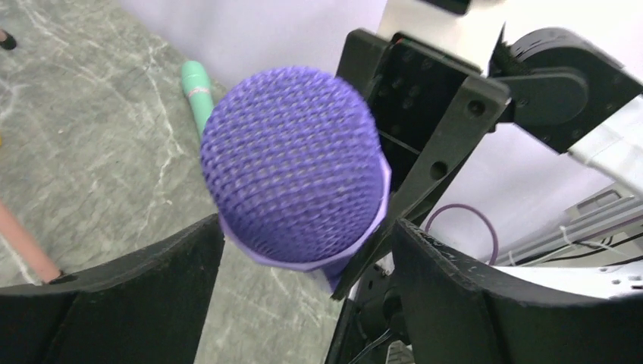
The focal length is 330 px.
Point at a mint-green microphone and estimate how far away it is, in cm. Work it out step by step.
Position in the image: (196, 87)
Endpoints: (188, 101), (211, 93)
Span in pixels = √((211 - 188)² + (101 - 93)²) = 24 px
Physical span ≈ 3.7 cm
Distance from the camera = focal length · physical span / span in pixels = 330 · 3.7 / 24 = 50.9 cm
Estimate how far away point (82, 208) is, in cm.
36.3
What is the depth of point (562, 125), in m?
0.213
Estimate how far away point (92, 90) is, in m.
0.452
